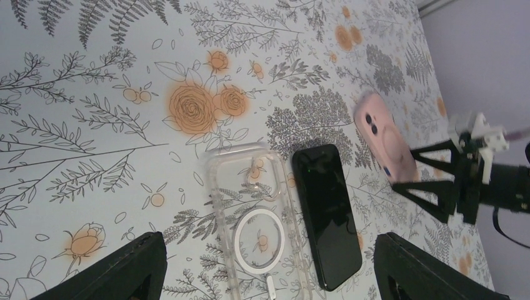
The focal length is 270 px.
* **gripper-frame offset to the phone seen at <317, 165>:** 0.050 meters right, 0.066 meters down, 0.184 meters forward
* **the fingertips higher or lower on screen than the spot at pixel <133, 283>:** higher
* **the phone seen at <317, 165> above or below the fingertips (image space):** above
